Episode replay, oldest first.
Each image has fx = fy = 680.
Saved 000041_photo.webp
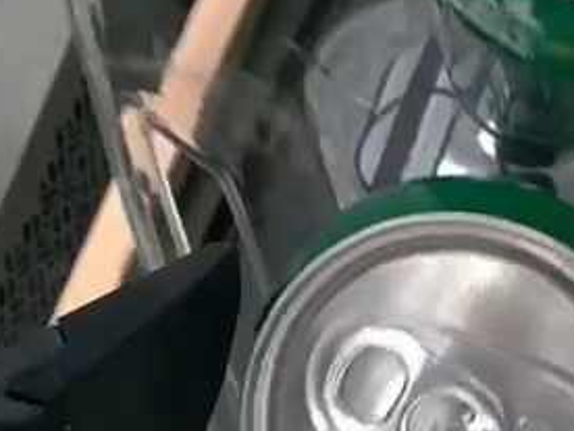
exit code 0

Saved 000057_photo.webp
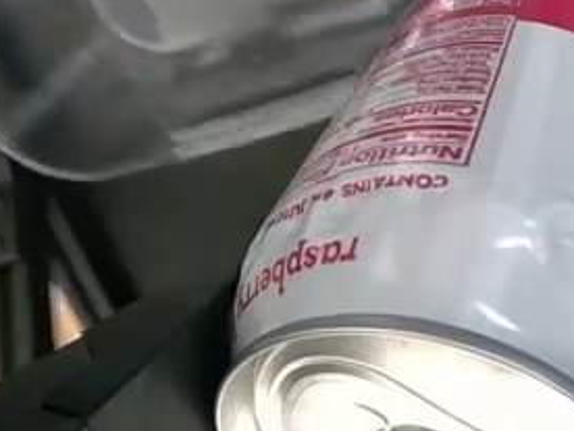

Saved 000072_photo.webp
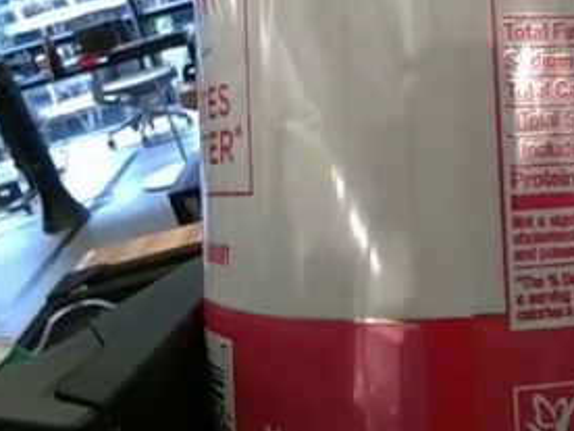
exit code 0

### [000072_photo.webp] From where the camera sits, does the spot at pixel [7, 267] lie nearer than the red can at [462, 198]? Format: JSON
{"estimate": false}

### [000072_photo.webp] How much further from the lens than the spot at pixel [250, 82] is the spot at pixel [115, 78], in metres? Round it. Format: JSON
{"estimate_m": 4.70}

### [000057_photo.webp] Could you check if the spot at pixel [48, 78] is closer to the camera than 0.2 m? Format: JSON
{"estimate": false}

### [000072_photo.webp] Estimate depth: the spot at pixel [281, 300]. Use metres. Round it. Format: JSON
{"estimate_m": 0.07}

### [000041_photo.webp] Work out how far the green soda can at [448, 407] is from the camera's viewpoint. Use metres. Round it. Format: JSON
{"estimate_m": 0.07}

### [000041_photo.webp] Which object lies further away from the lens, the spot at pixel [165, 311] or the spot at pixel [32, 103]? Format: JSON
{"estimate": "spot at pixel [32, 103]"}

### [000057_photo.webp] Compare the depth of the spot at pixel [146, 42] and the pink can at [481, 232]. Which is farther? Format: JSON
{"estimate": "spot at pixel [146, 42]"}

